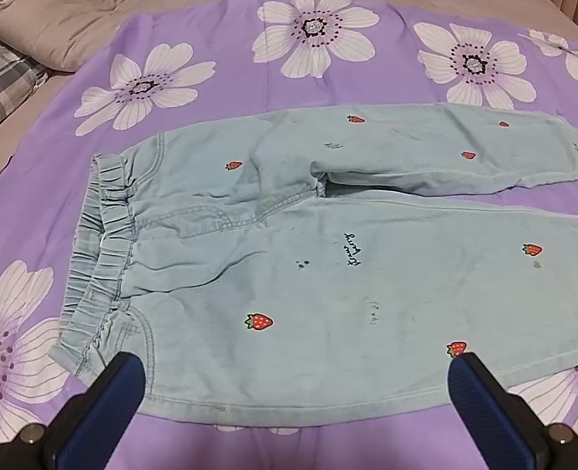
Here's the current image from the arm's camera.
### Between pixel [322, 162] and pixel [321, 400], which is further from where the shot was taken?
pixel [322, 162]

### Between pixel [47, 220] and pixel [185, 101], which is further from where the shot was taken?
pixel [185, 101]

### Between pixel [152, 78] and pixel [109, 303], which is further from where the shot was taken?
pixel [152, 78]

### Find the distance between pixel [278, 114] and the camera. Give it in centimetres. Digits only.
42.9

### Please compute the straight-line distance between pixel [185, 101] and pixel [152, 78]. Give it in centimetres. Digits only.
12.5

### Estimate, in the real 3D scene, the distance from pixel [47, 220] to pixel [322, 162]. Give it in centimetres. Digits only.
30.3

